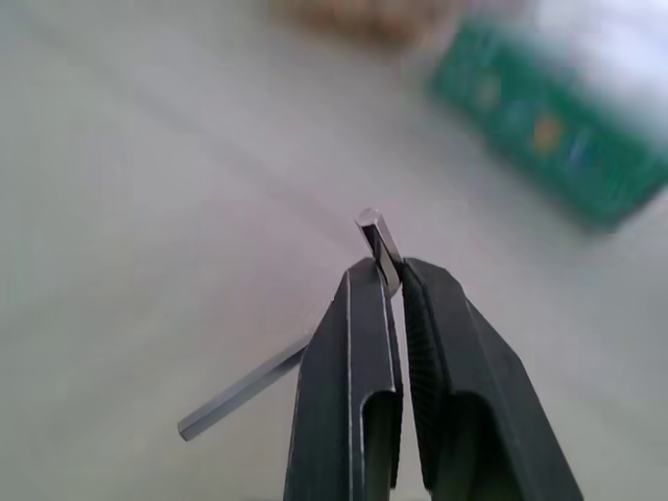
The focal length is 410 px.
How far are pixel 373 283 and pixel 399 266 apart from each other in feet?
0.041

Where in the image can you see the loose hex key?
[287, 365]

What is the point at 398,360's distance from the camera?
0.065 m

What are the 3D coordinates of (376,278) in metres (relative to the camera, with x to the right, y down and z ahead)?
(0.010, 0.006, 0.085)

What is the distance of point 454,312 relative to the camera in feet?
0.233

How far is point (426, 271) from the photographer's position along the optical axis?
0.085m

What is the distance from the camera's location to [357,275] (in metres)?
0.087

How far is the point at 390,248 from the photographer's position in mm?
93

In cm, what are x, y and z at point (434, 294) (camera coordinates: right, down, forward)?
(1.9, 0.8, 7.6)

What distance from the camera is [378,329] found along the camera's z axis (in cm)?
6.9

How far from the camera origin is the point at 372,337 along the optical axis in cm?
6.7

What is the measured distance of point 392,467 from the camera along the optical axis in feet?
0.206
